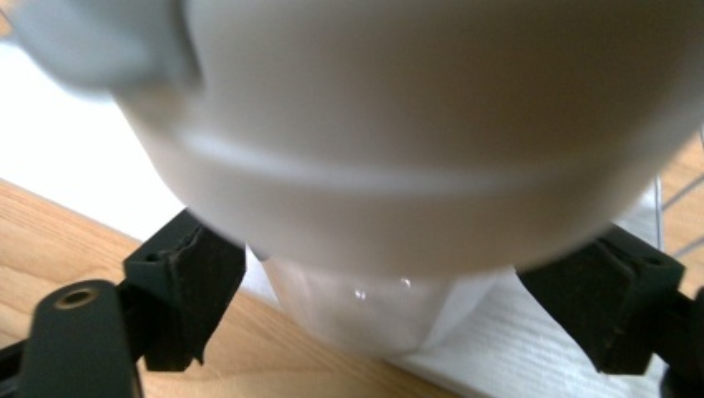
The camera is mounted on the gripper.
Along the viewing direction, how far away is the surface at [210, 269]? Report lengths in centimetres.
7.9 centimetres
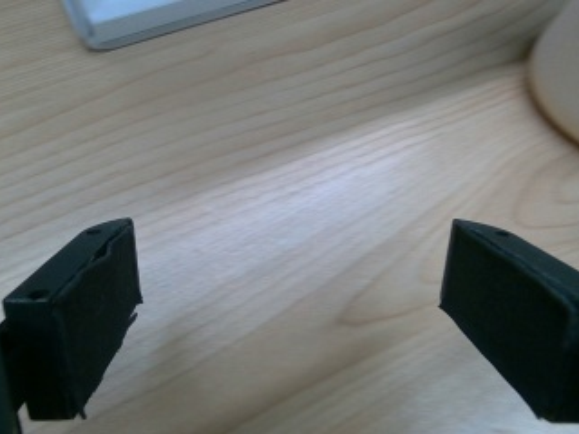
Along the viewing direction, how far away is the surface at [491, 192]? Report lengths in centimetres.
15.5 centimetres
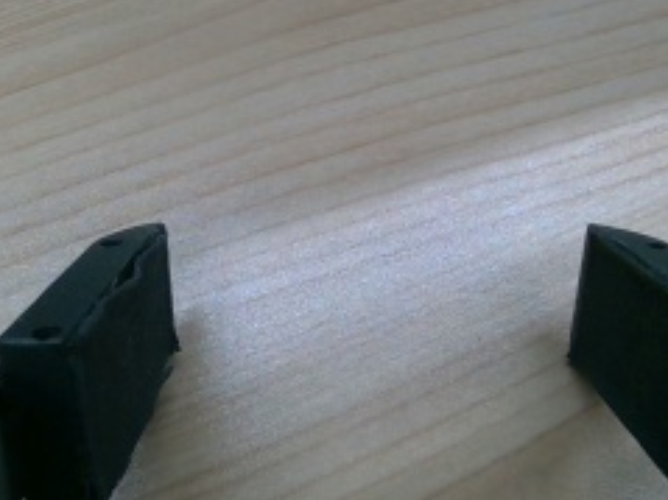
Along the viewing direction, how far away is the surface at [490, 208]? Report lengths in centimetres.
12.1 centimetres
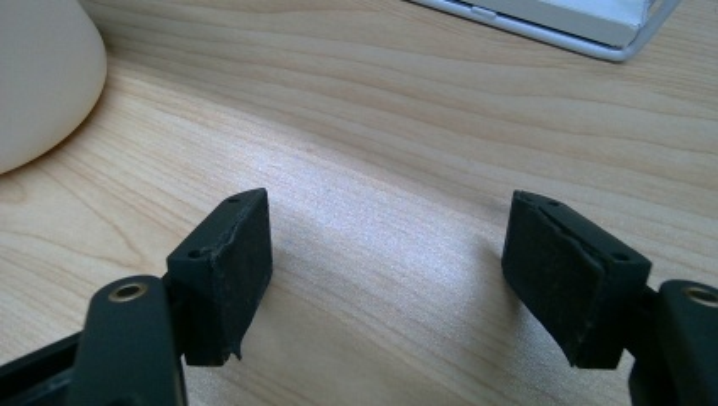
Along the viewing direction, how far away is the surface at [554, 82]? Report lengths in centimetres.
14.0 centimetres
